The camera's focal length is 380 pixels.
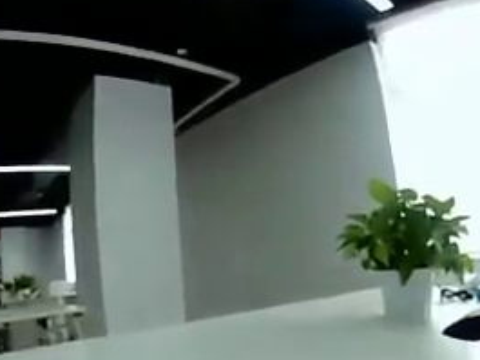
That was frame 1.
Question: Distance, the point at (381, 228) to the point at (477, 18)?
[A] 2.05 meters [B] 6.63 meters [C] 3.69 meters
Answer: [A]

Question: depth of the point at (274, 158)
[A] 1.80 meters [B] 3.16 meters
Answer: [B]

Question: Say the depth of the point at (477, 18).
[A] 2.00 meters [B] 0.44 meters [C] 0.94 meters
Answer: [A]

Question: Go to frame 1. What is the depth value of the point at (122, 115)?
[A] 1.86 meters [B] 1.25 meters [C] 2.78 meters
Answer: [C]

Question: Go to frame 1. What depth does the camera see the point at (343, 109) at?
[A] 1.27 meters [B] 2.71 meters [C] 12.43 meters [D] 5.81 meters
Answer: [B]

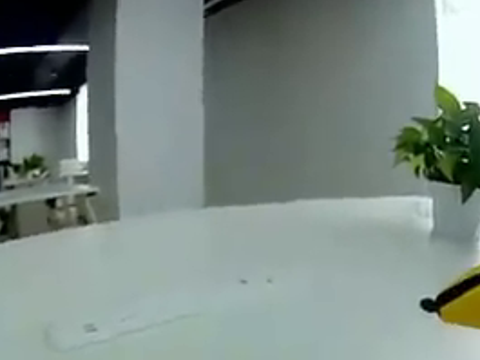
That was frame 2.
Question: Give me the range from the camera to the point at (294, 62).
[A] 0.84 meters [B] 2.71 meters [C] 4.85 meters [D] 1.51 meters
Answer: [B]

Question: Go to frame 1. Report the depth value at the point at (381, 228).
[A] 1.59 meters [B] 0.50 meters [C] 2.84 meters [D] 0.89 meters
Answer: [D]

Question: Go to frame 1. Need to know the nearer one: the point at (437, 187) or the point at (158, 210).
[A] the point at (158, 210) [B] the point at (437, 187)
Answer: [B]

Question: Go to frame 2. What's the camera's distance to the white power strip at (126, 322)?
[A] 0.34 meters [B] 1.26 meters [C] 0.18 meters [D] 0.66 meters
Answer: [A]

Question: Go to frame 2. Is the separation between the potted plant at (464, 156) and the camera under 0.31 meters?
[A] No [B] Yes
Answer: [A]

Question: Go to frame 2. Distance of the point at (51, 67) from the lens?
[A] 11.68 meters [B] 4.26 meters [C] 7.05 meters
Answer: [B]

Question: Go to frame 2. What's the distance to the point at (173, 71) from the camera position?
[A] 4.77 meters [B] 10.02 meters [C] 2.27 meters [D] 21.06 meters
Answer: [C]

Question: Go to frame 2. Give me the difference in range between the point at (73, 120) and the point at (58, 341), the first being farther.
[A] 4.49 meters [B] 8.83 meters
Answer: [A]

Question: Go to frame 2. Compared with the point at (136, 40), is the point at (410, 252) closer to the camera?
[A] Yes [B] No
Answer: [A]

